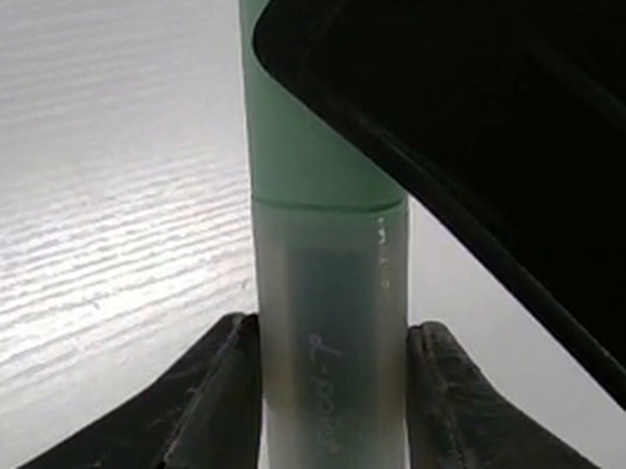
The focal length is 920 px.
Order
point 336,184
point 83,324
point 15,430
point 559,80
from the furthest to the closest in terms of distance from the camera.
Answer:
1. point 83,324
2. point 15,430
3. point 336,184
4. point 559,80

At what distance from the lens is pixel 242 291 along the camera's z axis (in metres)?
0.309

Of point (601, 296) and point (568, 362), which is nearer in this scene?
point (601, 296)

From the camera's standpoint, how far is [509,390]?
33.8cm

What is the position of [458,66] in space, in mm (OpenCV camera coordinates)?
(17, -20, 108)

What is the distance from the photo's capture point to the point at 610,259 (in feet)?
0.336

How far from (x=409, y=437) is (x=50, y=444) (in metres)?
0.151

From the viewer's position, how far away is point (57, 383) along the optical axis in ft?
0.890

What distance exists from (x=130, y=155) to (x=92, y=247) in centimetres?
3.7

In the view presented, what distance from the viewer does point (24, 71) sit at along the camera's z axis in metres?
0.310

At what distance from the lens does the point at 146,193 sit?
1.016 ft

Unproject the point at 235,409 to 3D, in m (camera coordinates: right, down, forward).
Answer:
(-0.010, 0.023, 0.120)

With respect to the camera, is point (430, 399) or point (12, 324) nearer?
point (430, 399)

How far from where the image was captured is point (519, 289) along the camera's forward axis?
10.8 cm

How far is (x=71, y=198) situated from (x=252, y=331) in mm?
174

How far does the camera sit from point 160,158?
31.8 cm

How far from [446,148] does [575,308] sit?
24 millimetres
